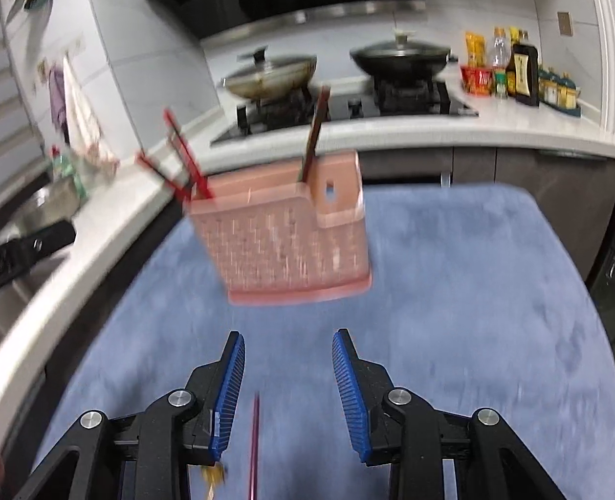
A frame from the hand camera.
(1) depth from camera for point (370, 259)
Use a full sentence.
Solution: Point (370, 259) appears at a camera distance of 39.5 centimetres.
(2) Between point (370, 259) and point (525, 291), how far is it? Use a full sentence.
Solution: Between point (525, 291) and point (370, 259), the distance is 21.0 centimetres.
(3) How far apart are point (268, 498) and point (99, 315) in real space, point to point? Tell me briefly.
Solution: Straight-line distance, point (268, 498) to point (99, 315): 46.0 centimetres.
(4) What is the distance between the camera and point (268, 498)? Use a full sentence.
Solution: Point (268, 498) lies at roughly 18.9 centimetres from the camera.
